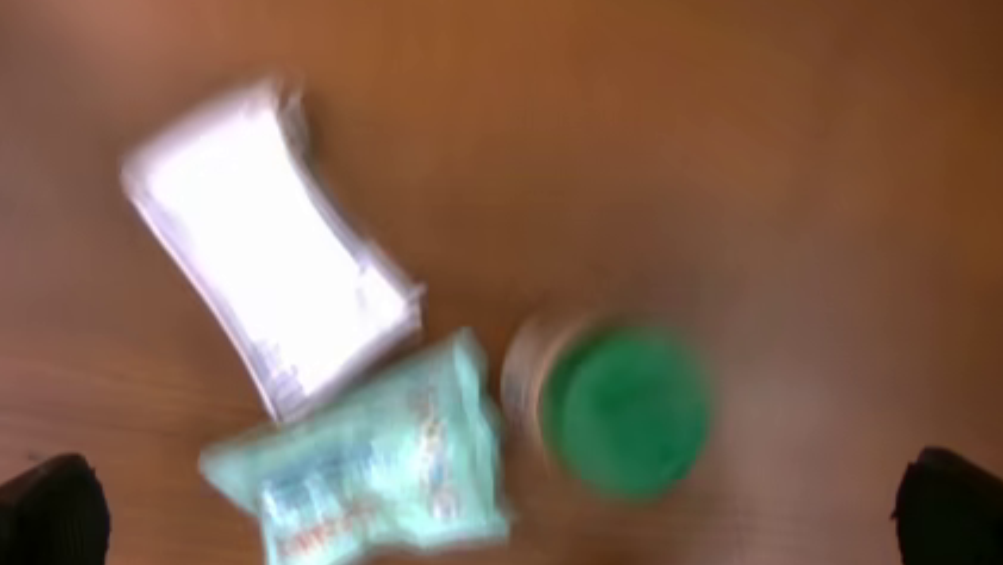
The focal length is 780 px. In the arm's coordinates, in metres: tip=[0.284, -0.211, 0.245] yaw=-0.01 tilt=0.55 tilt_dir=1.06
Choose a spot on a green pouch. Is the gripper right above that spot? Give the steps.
Green pouch: pixel (358, 482)
Spot straight below the gripper: (345, 312)
Error right in the image: about 0.004 m
Error up in the image: about -0.065 m
Image right, in the arm's axes = (cos(yaw), sin(yaw)) = (cos(-0.01), sin(-0.01)) = (1.000, -0.010)
Image up, in the arm's axes = (-sin(yaw), cos(yaw)) = (0.010, 1.000)
Move = error right * image right + error up * image up = 0.004 * (1.000, -0.010) + (-0.065) * (0.010, 1.000) = (0.003, -0.065) m
Target = tip + move = (0.284, -0.211) + (0.003, -0.065) = (0.287, -0.276) m
Length of the move = sqrt(0.003^2 + (-0.065)^2) = 0.065 m
Lined up (within 0.02 m)? 0.065 >= 0.02, so no
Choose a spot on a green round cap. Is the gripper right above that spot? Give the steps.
Green round cap: pixel (625, 411)
Spot straight below the gripper: (345, 312)
Error right in the image: about 0.102 m
Error up in the image: about -0.034 m
Image right, in the arm's axes = (cos(yaw), sin(yaw)) = (cos(-0.01), sin(-0.01)) = (1.000, -0.010)
Image up, in the arm's axes = (-sin(yaw), cos(yaw)) = (0.010, 1.000)
Move = error right * image right + error up * image up = 0.102 * (1.000, -0.010) + (-0.034) * (0.010, 1.000) = (0.102, -0.035) m
Target = tip + move = (0.284, -0.211) + (0.102, -0.035) = (0.386, -0.246) m
Length of the move = sqrt(0.102^2 + (-0.035)^2) = 0.108 m
Lined up (within 0.02 m)? 0.108 >= 0.02, so no
